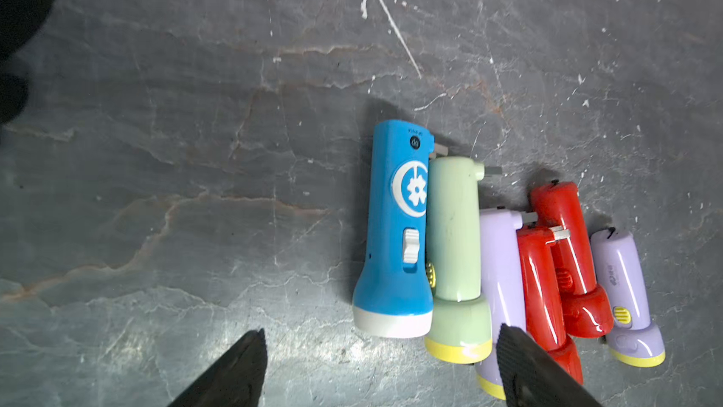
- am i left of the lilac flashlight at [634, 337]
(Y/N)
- Y.
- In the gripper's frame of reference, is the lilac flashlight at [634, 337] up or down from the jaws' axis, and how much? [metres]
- Down by 0.161 m.
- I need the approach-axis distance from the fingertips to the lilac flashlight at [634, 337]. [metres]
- 0.124 m.
